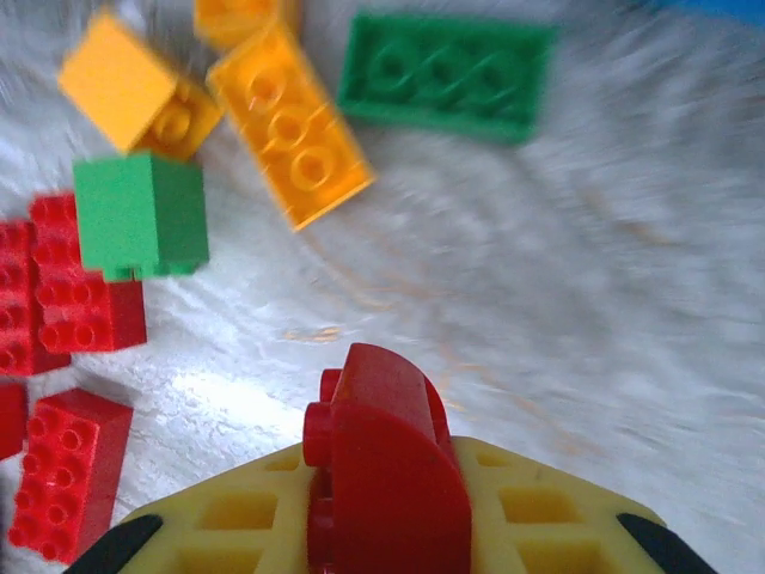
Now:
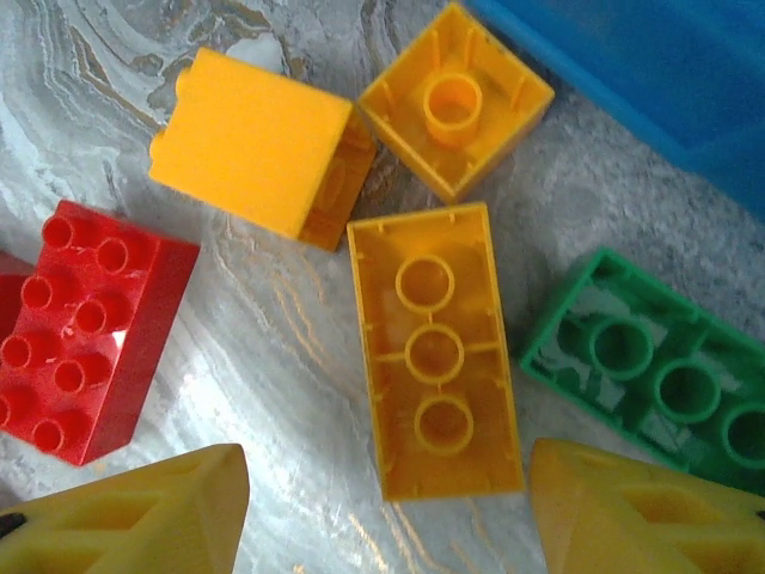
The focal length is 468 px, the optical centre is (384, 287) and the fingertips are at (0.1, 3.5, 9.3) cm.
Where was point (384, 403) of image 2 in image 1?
[271, 171]
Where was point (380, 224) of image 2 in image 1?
[226, 63]
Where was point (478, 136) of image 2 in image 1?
out of view
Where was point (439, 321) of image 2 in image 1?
[284, 109]
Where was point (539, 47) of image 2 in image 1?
out of view
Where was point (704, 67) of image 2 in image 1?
out of view
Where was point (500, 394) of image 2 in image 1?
[334, 134]
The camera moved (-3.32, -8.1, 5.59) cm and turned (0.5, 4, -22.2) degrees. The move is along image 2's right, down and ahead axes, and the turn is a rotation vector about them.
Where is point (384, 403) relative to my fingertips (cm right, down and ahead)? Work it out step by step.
In image 1: (271, 171)
Lens distortion: small
With the camera's turn undone = (271, 171) rotated by (-0.5, -4, 22.2) degrees = (290, 133)
Shift in y = 133 − 403 = -270 px
Pixels from centre = 133 − 287 = -154 px
Depth = (focal length × move down − pixels from centre × move ahead) ÷ shift = (468 × (-8.1) − (-154) × 5.59) ÷ (-270) = (-3790.8 − (-860.86)) ÷ (-270) = -2929.94 ÷ (-270) = 10.9 cm
Right of the camera = (x − centre x) × depth ÷ focal length = (384 − 384) × 10.9 ÷ 468 = 0.0 cm
Down from the camera = (y − centre y) × depth ÷ focal length = (403 − 287) × 10.9 ÷ 468 = 2.7 cm
Offset = (right, down, depth) − fingertips = (0.0, 2.7, 10.9) − (0.1, 3.5, 9.3) = (-0.1, -0.8, 1.6) cm
If I closed now, would that point be between the fingertips? no
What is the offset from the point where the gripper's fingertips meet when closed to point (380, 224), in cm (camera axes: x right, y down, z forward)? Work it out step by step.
In image 1: (226, 63)
Lens distortion: small
With the camera's turn undone = (226, 63) rotated by (-0.5, -4, 22.2) degrees = (289, 14)
Shift in y = 14 − 224 = -210 px
Pixels from centre = 14 − 287 = -273 px
Depth = (focal length × move down − pixels from centre × move ahead) ÷ shift = (468 × (-8.1) − (-273) × 5.59) ÷ (-210) = (-3790.8 − (-1526.07)) ÷ (-210) = -2264.73 ÷ (-210) = 10.8 cm
Right of the camera = (x − centre x) × depth ÷ focal length = (380 − 384) × 10.8 ÷ 468 = -0.1 cm
Down from the camera = (y − centre y) × depth ÷ focal length = (224 − 287) × 10.8 ÷ 468 = -1.5 cm
Offset = (right, down, depth) − fingertips = (-0.1, -1.5, 10.8) − (0.1, 3.5, 9.3) = (-0.2, -5.0, 1.5) cm
If I closed now, would that point be between the fingertips? no
